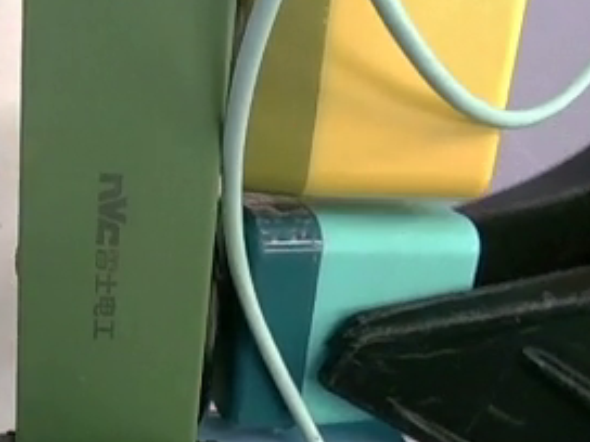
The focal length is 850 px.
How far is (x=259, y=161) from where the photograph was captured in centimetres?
13.9

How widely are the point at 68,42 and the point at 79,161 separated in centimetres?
1.5

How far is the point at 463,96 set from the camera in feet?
0.439

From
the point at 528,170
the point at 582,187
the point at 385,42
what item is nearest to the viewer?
the point at 385,42

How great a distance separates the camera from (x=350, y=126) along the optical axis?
0.138 meters

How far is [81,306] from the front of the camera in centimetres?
11.7

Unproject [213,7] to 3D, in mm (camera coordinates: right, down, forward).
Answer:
(-11, -27, 111)

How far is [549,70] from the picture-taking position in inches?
29.13

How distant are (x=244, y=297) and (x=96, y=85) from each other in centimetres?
4.4

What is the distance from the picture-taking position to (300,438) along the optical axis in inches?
6.15

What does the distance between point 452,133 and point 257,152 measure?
0.102 feet

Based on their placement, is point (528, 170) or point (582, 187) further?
point (528, 170)

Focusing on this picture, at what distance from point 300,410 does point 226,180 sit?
4.8cm

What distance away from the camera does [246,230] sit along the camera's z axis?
14.3 centimetres

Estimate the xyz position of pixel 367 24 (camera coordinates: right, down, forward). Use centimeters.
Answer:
(1.0, -2.9, 13.4)

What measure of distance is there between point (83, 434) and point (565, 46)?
67.9 centimetres

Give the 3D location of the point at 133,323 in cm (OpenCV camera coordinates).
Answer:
(-2.3, 1.5, 11.9)

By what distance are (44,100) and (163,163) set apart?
0.059ft

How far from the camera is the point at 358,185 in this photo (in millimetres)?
142

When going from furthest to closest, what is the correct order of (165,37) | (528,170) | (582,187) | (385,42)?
(528,170) → (582,187) → (385,42) → (165,37)

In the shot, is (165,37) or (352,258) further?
(352,258)

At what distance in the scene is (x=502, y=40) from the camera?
0.139m
